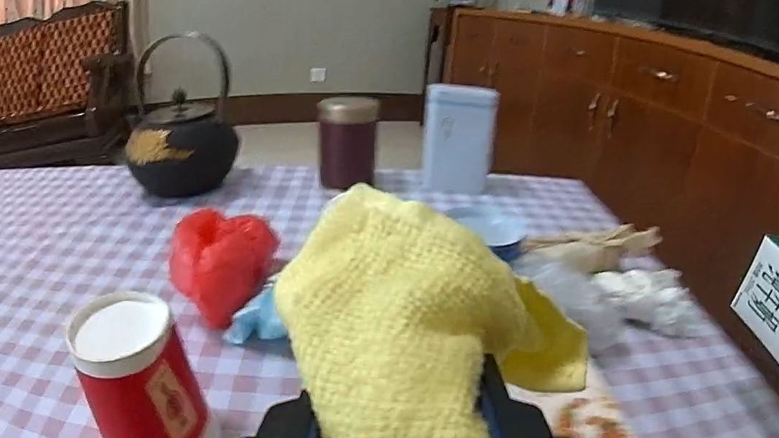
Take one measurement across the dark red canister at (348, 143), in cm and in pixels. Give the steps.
True size ≈ 6.6 cm
Edges: (319, 143), (375, 143)
Size in pixels = 375 − 319 = 56 px
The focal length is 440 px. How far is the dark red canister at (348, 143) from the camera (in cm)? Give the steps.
Depth = focal length × true size ÷ size in pixels = 440 × 6.6 ÷ 56 = 51.9 cm
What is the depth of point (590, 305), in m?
0.271
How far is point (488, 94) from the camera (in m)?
0.489
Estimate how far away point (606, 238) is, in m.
0.359
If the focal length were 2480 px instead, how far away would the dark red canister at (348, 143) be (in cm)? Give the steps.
Depth = focal length × true size ÷ size in pixels = 2480 × 6.6 ÷ 56 = 292.3 cm
